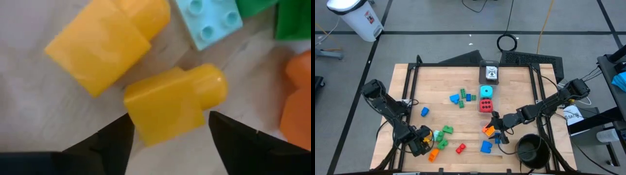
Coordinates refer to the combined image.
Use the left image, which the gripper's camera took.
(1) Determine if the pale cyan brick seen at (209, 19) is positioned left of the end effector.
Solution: no
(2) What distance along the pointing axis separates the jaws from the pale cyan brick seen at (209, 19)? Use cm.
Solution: 1.2 centimeters
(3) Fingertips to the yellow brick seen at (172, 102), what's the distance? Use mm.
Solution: 27 millimeters
